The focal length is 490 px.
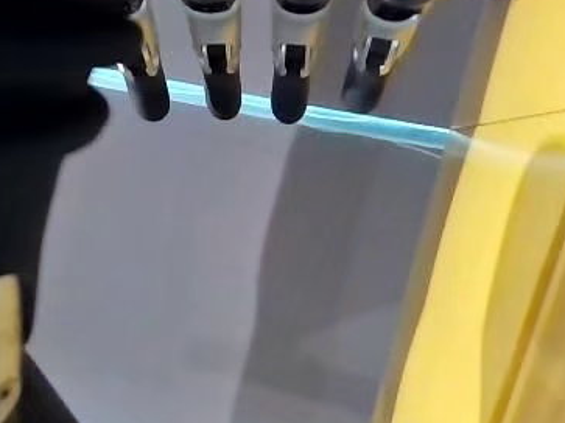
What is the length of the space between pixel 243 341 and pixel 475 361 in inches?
16.63

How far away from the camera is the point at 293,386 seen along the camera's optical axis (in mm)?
580

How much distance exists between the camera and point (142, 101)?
7.52 inches

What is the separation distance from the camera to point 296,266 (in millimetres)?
564

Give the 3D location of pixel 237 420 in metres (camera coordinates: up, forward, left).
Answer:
(-0.263, 0.597, 0.057)

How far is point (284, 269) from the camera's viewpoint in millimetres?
567

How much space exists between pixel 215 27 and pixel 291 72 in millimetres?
29

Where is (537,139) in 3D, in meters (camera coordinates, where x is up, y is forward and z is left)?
(0.025, 0.189, -0.091)

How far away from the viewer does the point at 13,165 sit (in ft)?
0.18

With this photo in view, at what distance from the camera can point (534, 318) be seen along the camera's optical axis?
13.6cm

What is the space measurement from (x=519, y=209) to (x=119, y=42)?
0.16 m

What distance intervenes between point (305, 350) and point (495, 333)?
1.389 feet

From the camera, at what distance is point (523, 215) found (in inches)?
6.96

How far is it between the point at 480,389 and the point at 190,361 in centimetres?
48.1

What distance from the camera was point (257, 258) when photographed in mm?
570

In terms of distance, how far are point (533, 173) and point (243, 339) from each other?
457 millimetres

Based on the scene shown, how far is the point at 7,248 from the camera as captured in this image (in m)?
0.06

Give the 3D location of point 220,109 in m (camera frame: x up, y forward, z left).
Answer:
(0.041, 0.200, 0.025)
